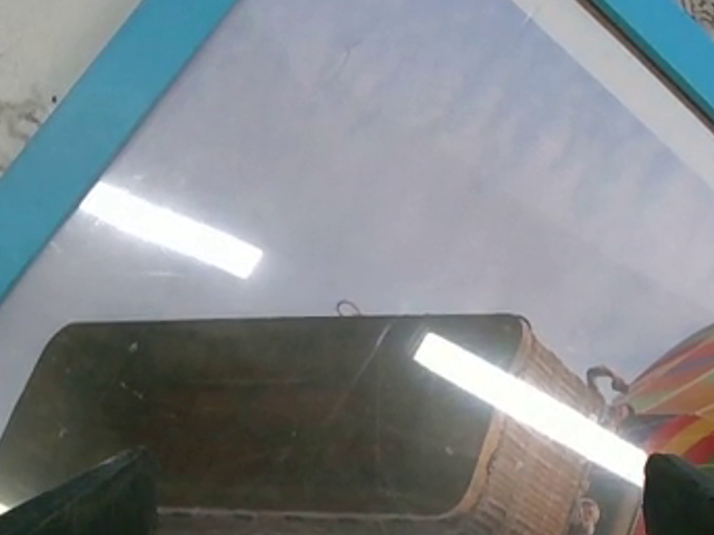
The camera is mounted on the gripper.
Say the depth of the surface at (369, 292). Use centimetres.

27.8

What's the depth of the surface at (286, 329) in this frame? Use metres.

0.271

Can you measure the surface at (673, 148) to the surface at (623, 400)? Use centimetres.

9.7

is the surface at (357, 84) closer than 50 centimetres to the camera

yes

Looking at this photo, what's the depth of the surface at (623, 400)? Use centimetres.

29.8

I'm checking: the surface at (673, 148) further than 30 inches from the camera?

no

